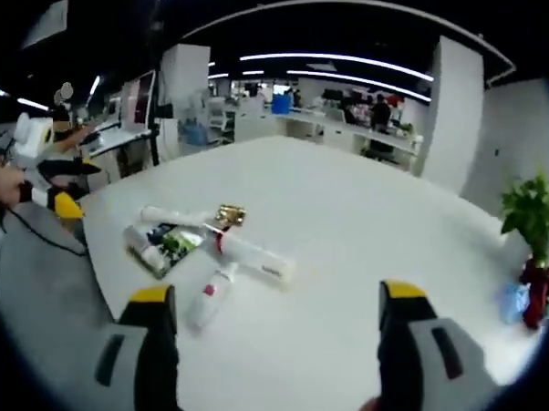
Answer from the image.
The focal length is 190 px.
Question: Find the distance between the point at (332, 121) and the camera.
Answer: 285.7cm

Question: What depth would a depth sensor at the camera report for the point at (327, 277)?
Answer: 28.1cm

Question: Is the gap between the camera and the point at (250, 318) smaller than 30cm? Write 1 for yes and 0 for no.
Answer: 1

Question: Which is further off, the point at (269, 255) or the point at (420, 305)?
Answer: the point at (269, 255)

